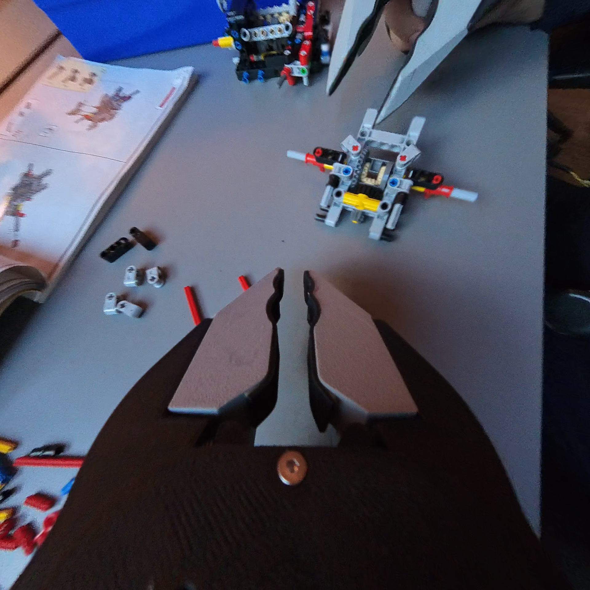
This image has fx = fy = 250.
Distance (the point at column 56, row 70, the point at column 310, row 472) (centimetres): 48.5
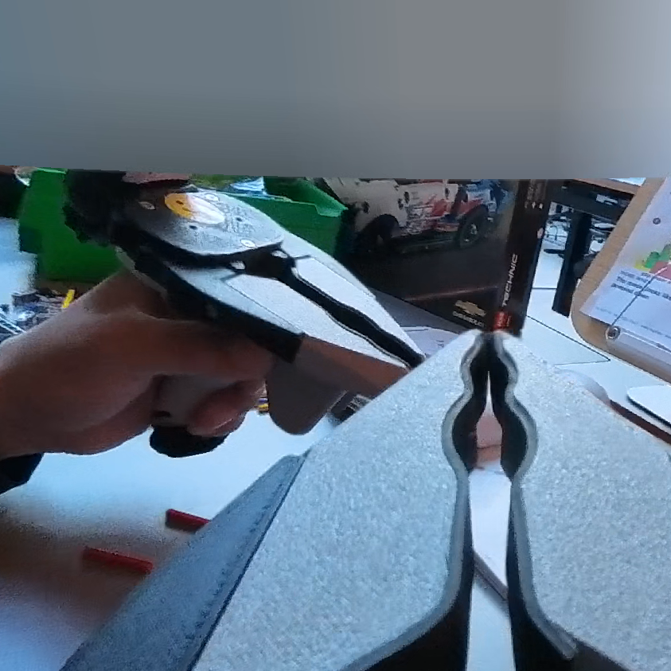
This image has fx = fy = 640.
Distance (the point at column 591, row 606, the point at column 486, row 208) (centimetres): 65.4
